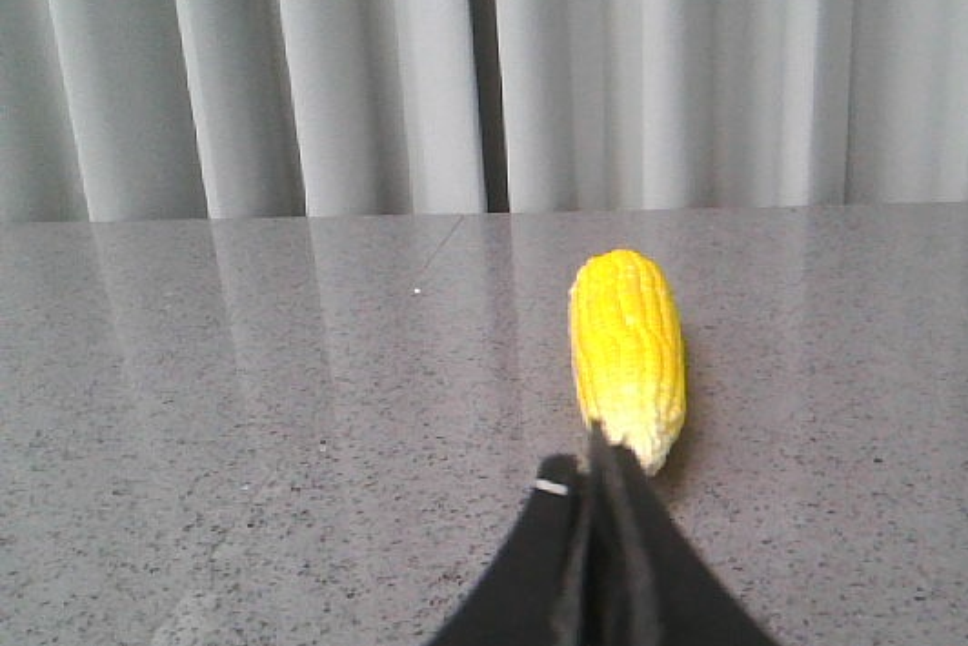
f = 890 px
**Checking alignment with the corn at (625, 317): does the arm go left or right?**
Right

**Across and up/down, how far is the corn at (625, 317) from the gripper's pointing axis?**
Right 1.6 cm, down 8.0 cm

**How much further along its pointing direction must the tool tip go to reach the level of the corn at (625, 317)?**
Around 25.2 cm

